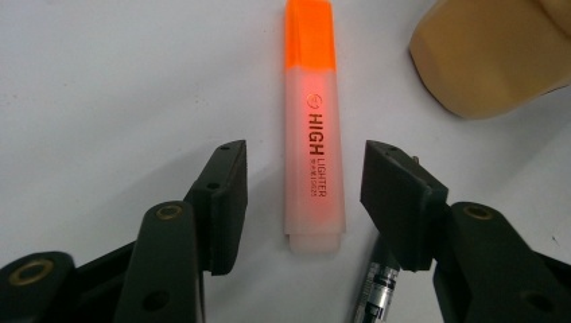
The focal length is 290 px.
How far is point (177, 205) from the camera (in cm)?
7.2
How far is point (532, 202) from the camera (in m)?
0.15
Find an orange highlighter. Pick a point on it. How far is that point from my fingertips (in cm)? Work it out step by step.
Where the fingertips would meet: pixel (312, 178), depth ≈ 11.2 cm
Orange highlighter: pixel (314, 167), depth ≈ 11.8 cm
Forward = object depth - fingertip depth = 11.8 - 11.2 = 0.6 cm
Right of the fingertips ≈ 0.2 cm
Down from the fingertips ≈ -0.4 cm
Total distance = √(forward² + right² + down²) = √(0.6² + 0.2² + (-0.4)²) = 0.7 cm
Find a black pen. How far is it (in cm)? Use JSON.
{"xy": [375, 296], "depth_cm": 11.9}
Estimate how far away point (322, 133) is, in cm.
12.3
